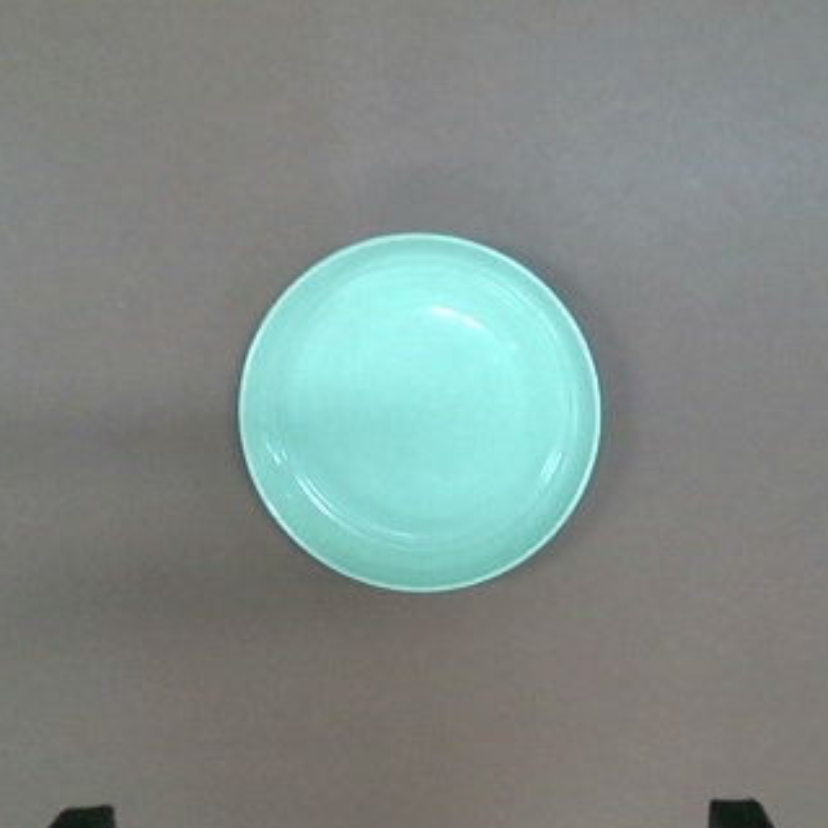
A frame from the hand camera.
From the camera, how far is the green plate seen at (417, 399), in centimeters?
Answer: It's 56.5 centimeters away.
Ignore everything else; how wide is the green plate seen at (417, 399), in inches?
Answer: About 7.7 inches across.
